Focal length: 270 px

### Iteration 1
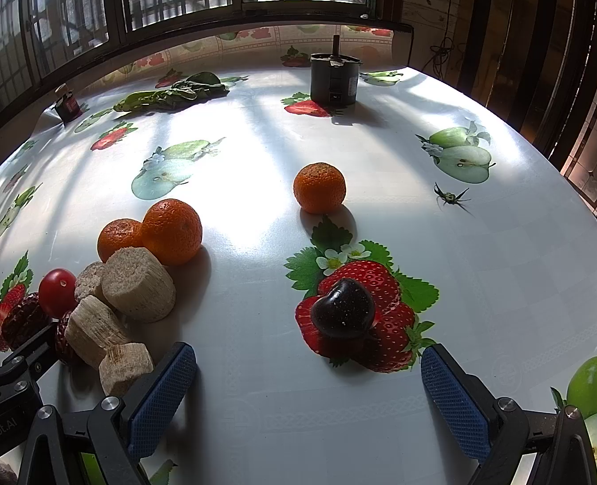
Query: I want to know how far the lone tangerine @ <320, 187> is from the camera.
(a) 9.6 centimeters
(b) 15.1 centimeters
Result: (b)
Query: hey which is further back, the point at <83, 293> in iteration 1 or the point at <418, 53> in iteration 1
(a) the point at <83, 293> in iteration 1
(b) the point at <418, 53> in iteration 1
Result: (b)
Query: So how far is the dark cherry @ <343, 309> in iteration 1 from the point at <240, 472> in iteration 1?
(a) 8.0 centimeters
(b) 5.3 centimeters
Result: (a)

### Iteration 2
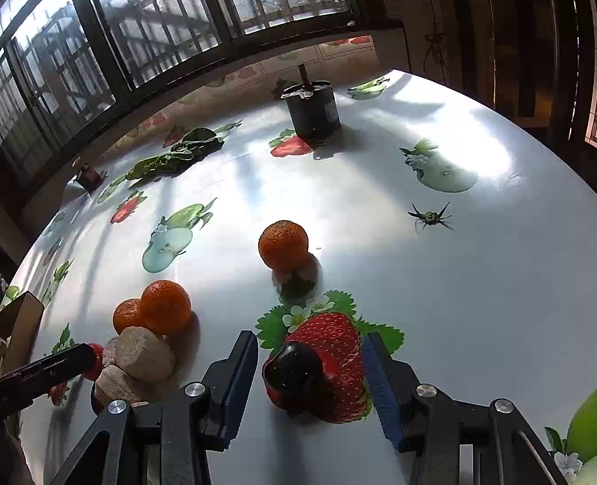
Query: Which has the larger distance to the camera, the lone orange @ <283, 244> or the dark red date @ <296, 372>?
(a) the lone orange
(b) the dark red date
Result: (a)
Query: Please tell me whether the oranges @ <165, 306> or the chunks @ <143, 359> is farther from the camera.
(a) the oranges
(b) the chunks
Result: (a)
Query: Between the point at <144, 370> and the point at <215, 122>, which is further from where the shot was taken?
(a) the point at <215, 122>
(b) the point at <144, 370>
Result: (a)
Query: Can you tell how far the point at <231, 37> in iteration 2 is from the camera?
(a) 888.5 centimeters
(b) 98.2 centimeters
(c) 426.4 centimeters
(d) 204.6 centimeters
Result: (b)
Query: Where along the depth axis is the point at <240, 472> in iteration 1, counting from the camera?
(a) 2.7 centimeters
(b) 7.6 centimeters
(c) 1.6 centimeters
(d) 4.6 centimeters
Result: (b)
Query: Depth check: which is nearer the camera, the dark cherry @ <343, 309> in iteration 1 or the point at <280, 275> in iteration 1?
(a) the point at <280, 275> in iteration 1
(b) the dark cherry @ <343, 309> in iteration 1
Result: (b)
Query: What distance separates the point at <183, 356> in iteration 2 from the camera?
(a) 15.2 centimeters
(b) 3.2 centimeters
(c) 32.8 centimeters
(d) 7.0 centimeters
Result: (a)
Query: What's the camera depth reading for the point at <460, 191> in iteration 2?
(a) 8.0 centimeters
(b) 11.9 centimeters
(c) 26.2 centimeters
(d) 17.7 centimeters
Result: (d)
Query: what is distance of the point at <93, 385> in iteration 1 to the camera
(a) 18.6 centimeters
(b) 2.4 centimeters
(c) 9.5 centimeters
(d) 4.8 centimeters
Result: (c)
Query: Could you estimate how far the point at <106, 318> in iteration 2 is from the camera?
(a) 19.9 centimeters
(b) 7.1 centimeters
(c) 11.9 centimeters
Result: (a)
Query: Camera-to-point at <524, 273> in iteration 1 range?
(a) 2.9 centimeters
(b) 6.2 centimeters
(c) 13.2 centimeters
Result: (c)
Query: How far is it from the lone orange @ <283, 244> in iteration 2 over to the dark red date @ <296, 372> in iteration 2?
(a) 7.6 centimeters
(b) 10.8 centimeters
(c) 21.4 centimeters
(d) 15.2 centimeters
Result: (a)
